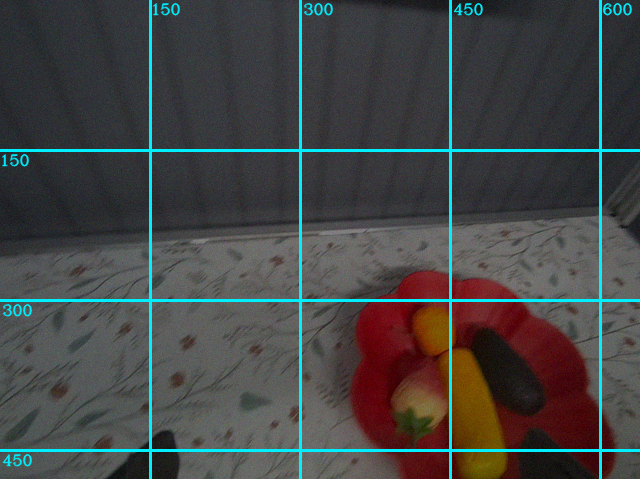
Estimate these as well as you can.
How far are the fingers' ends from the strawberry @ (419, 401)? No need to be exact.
24 cm
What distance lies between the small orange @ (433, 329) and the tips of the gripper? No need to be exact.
30 cm
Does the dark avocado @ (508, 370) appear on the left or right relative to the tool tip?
right
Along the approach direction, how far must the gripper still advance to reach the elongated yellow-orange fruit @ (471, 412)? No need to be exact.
16 cm
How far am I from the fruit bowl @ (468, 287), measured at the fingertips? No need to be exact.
36 cm
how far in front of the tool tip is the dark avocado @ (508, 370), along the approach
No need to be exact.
20 cm
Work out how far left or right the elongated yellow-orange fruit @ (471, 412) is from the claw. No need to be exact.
right 12 cm
